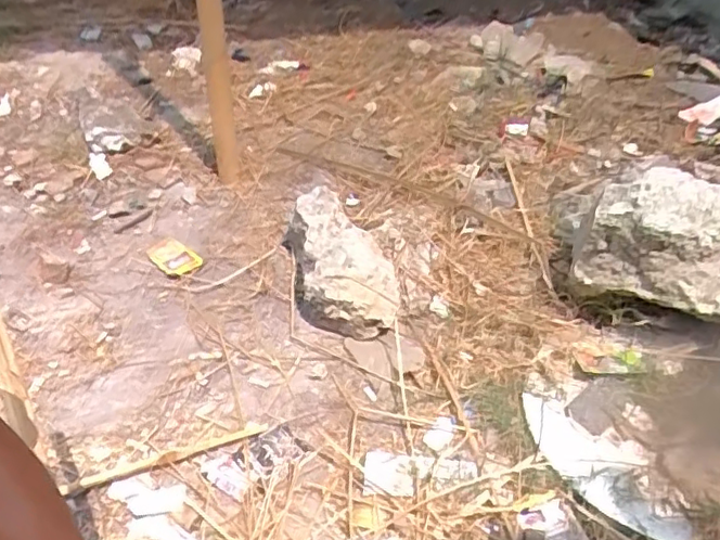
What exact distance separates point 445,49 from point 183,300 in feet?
3.657

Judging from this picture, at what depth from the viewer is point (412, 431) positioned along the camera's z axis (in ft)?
3.017

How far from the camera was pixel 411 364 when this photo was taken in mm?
997

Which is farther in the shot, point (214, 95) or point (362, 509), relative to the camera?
point (214, 95)

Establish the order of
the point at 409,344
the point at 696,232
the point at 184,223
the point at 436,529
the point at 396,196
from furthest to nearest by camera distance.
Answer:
the point at 396,196, the point at 184,223, the point at 409,344, the point at 696,232, the point at 436,529

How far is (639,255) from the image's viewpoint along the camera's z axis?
3.121ft

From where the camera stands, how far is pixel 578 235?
1179 millimetres

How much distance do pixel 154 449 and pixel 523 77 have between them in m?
1.323

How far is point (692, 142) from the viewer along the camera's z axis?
1479mm

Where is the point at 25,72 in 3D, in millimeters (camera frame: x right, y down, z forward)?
(-827, -489, 1542)

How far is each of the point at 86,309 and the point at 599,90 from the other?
1319 mm

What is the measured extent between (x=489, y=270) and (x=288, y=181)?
45.1 cm

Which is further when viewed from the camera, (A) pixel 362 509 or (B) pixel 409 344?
(B) pixel 409 344

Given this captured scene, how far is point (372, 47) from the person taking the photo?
1.754 m

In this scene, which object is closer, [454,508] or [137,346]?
[454,508]

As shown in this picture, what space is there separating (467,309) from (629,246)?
0.889ft

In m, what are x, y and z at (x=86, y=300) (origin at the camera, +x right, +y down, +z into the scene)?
(-0.473, 0.053, 1.081)

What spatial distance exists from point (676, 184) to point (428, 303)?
42.5 centimetres

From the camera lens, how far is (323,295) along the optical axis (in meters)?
1.021

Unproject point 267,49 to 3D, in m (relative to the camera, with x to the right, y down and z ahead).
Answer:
(-0.242, -0.575, 1.647)

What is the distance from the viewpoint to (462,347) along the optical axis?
3.387 ft

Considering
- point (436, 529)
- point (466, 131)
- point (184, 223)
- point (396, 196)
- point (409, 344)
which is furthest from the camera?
point (466, 131)

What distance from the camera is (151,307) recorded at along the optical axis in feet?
3.546
